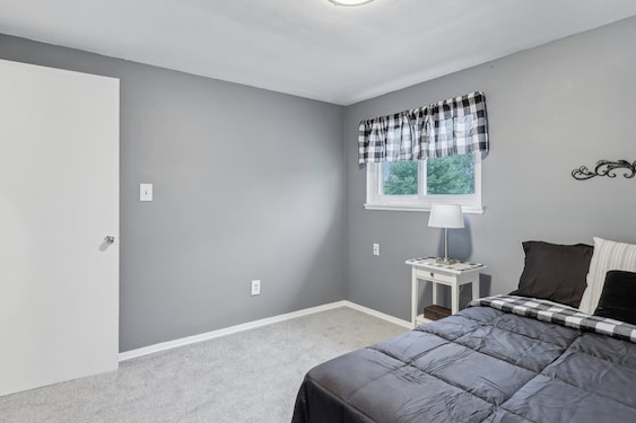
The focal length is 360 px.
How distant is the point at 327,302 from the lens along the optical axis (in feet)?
13.2

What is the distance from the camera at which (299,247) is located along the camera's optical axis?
377 centimetres

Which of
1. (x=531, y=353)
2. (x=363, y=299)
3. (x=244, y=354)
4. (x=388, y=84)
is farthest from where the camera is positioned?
(x=363, y=299)

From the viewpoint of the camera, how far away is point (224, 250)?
3242 millimetres

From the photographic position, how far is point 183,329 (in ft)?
9.88

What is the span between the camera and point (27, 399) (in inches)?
83.6

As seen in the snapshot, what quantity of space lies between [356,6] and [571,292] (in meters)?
2.00

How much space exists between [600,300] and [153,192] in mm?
2970

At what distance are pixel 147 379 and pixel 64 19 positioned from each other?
236cm

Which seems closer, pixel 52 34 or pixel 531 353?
pixel 531 353

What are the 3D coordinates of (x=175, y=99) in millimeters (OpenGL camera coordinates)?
(-1185, 930, -2911)

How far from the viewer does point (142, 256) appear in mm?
2795

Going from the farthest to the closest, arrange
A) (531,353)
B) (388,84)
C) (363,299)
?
(363,299) → (388,84) → (531,353)

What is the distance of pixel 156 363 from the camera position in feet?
8.66

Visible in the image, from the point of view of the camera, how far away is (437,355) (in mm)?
1506

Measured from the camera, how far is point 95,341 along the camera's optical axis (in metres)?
2.44

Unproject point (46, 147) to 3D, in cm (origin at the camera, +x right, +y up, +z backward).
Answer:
(-177, 42, -224)

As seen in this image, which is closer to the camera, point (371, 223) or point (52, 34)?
point (52, 34)

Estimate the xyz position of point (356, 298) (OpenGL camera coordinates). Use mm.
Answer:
(423, -970, -4066)

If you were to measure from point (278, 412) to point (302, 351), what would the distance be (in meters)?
0.84

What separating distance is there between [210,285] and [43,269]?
49.6 inches

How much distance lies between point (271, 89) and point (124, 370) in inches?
106

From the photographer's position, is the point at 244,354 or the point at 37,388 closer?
the point at 37,388
